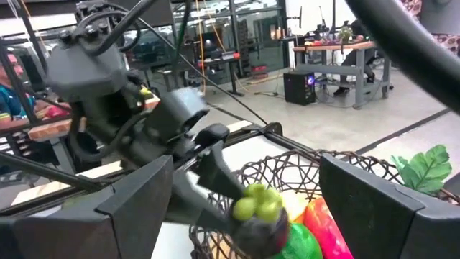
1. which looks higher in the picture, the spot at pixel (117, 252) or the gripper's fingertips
The gripper's fingertips are higher in the picture.
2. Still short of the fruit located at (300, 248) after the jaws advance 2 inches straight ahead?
yep
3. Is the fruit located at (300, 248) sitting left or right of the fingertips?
From what I can see, right.
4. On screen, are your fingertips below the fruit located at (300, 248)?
Nope.
